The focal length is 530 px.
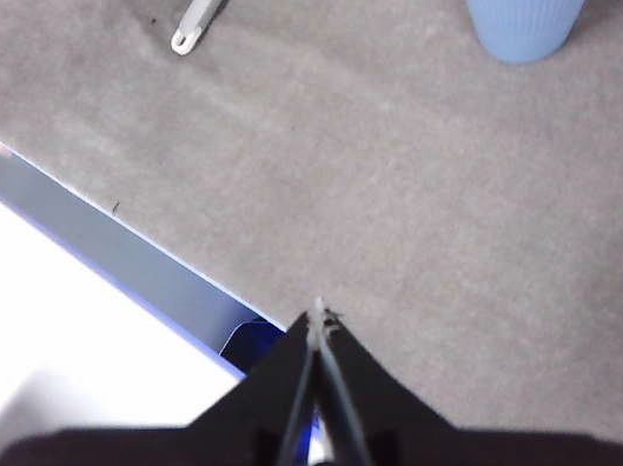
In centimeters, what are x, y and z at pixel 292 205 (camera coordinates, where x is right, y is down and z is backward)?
(-1.3, -1.9, -36.2)

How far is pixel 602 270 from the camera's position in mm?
292

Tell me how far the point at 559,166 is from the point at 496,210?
0.143 feet

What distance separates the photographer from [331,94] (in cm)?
37.0

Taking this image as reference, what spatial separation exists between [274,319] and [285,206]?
0.08m

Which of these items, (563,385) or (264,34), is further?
(264,34)

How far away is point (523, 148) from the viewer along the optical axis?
1.047ft

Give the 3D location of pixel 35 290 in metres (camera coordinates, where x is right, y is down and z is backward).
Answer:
(-0.217, 0.045, -0.424)

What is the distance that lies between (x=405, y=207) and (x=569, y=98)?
116mm

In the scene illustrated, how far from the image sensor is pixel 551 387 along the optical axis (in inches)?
11.35

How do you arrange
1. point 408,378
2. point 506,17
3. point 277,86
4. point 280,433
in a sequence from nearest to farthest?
point 280,433 → point 506,17 → point 408,378 → point 277,86

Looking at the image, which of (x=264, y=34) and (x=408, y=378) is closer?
(x=408, y=378)

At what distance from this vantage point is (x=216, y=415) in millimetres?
83

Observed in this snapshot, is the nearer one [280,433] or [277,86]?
[280,433]

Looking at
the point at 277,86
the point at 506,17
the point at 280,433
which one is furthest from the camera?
the point at 277,86

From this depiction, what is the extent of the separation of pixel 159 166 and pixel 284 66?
0.396 ft

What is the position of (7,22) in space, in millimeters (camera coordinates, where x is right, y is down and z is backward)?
(-282, -196, -495)

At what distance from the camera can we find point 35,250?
0.43 m

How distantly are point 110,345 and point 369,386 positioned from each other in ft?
1.14

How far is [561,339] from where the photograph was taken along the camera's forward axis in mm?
292

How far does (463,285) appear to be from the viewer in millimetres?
315

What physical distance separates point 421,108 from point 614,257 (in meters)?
0.14

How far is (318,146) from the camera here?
365mm
